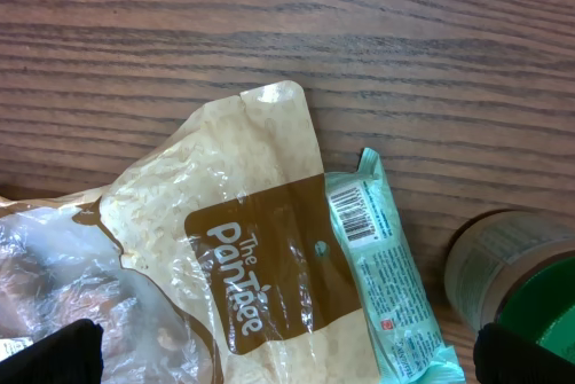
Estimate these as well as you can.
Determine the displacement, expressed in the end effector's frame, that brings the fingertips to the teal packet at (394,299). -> 4.6 cm to the right, then 4.5 cm down, then 7.3 cm forward
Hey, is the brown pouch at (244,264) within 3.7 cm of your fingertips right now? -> No
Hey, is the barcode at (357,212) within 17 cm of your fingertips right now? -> Yes
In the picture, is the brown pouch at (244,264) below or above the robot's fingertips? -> Above
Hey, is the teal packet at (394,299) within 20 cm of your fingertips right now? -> Yes
